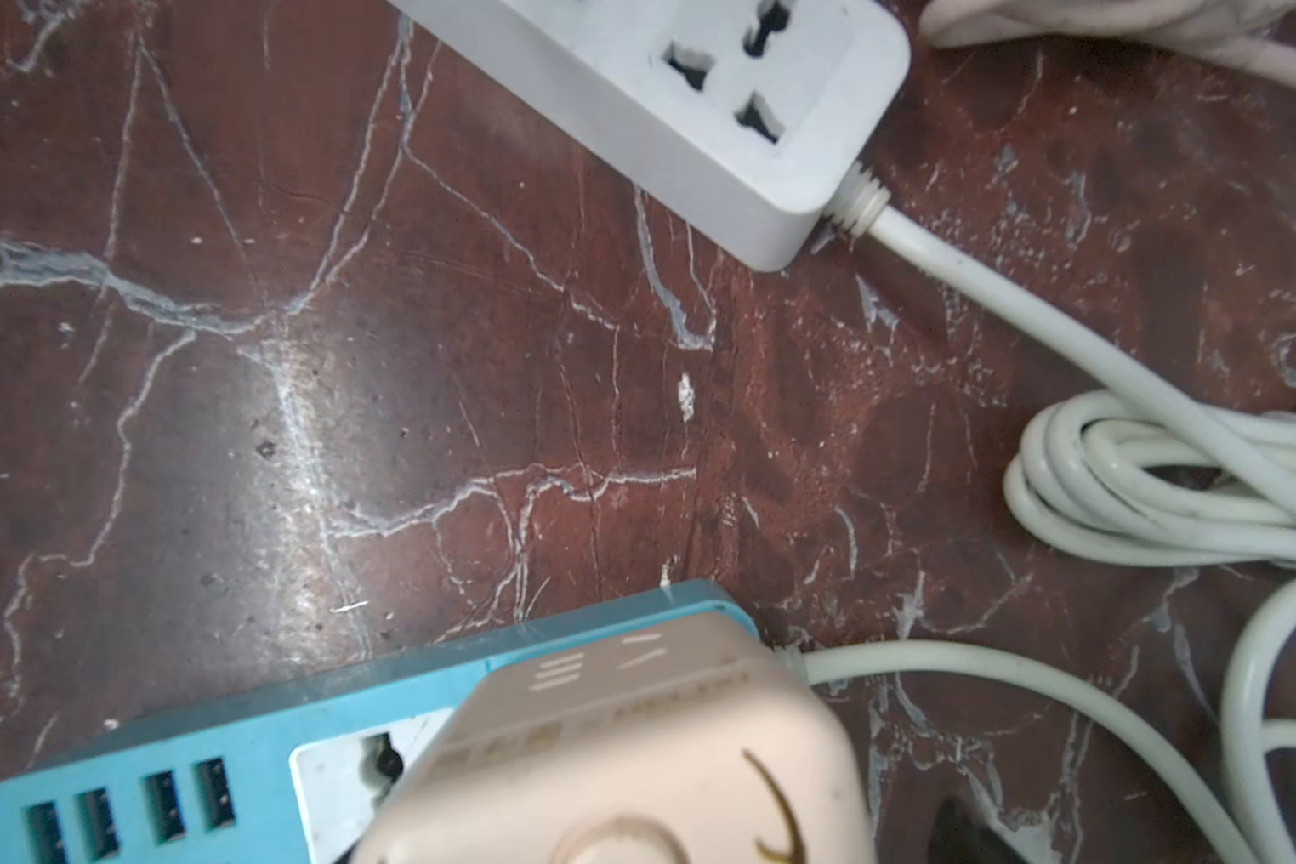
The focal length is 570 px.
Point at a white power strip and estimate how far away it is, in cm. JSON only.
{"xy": [731, 100], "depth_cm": 12.4}
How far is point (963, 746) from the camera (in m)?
0.159
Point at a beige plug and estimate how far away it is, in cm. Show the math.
Pixel: (613, 855)
Edge pixels: (377, 815), (866, 815)
Apparent span = 866 - 377 = 489 px
Real span ≈ 5.3 cm
Depth = focal length · real span / apparent span = 570 · 5.3 / 489 = 6.2 cm
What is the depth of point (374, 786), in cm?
11.7
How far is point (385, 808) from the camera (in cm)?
6.3
